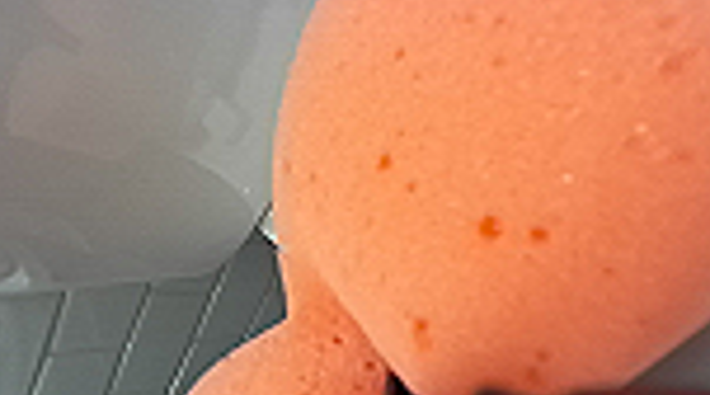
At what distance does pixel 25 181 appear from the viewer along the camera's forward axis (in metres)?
0.205

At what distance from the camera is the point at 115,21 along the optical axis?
19.4cm

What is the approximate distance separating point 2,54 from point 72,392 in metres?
0.462

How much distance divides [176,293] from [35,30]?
0.386m

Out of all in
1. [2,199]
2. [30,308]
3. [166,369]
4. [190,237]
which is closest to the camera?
[2,199]

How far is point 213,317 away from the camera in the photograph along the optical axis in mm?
561

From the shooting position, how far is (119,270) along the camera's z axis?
27.1cm

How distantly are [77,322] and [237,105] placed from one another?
358mm

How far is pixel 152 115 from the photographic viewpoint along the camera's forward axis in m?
0.221

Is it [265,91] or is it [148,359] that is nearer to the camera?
[265,91]

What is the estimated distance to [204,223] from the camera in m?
0.272

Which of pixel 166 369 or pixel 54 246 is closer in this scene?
pixel 54 246

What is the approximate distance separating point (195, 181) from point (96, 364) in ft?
1.225

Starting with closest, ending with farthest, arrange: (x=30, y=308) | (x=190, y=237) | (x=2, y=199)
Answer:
1. (x=2, y=199)
2. (x=190, y=237)
3. (x=30, y=308)

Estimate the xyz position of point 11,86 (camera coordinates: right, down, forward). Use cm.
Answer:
(-15.3, -4.9, 18.3)

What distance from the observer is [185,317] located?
0.531 metres

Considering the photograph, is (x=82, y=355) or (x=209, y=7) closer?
(x=209, y=7)

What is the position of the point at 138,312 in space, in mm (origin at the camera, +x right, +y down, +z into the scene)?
(-256, 136, 487)

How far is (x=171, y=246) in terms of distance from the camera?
274 millimetres

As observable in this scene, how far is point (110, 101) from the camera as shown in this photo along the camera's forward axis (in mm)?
207

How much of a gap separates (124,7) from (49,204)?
110 millimetres

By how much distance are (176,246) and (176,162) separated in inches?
2.59

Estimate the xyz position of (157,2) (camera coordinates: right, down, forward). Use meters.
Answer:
(-0.096, -0.095, 0.199)
